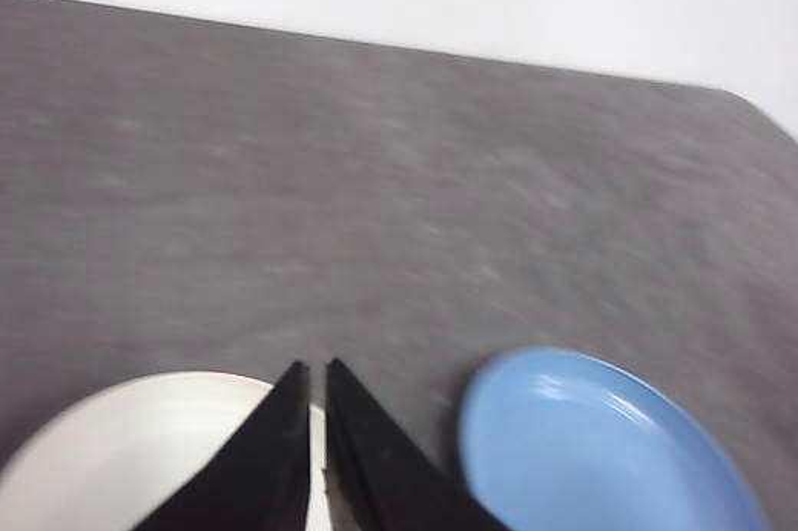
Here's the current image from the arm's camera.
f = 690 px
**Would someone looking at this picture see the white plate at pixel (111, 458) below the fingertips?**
Yes.

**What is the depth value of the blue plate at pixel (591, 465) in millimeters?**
444 mm or so.

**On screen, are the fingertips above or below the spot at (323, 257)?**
In the image, the fingertips are below the spot at (323, 257).

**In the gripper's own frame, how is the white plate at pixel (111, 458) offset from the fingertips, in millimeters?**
It's 106 mm left, 169 mm down and 183 mm forward.

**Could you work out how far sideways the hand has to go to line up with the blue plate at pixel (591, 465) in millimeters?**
Close to 172 mm right.

